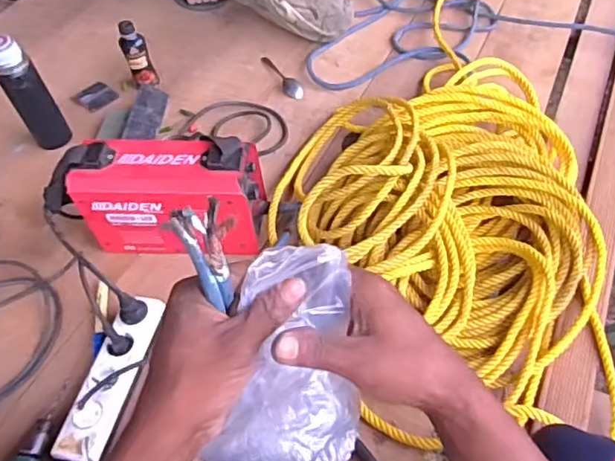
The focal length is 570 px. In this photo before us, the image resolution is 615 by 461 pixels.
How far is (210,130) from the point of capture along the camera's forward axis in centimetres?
117.2

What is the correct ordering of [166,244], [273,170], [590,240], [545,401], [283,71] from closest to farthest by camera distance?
[545,401] < [590,240] < [166,244] < [273,170] < [283,71]

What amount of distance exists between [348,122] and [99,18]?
2.398ft

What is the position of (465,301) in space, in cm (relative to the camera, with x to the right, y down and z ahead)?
(23.8, 10.7, 83.2)

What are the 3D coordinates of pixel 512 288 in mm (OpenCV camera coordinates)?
(315, 89, 840)

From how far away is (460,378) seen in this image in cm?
36.9

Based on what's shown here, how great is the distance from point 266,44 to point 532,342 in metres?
0.932

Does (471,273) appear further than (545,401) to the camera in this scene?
Yes

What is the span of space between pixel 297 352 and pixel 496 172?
685 millimetres

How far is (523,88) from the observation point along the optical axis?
1.133 meters

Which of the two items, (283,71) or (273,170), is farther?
(283,71)

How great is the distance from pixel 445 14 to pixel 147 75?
73.5 centimetres

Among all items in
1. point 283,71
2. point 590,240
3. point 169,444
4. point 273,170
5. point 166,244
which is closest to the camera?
point 169,444

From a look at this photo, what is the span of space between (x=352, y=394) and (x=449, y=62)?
3.224ft

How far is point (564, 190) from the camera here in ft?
2.884

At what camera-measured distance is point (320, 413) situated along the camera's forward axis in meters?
0.377

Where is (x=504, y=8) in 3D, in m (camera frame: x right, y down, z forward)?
(0.515, -0.582, 1.427)

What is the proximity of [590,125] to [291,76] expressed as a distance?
647 mm

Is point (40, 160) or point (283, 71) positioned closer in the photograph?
point (40, 160)

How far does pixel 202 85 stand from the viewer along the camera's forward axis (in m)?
1.286

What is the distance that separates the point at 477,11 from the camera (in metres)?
1.349

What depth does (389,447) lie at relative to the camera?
2.518 feet

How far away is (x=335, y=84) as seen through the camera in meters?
1.258
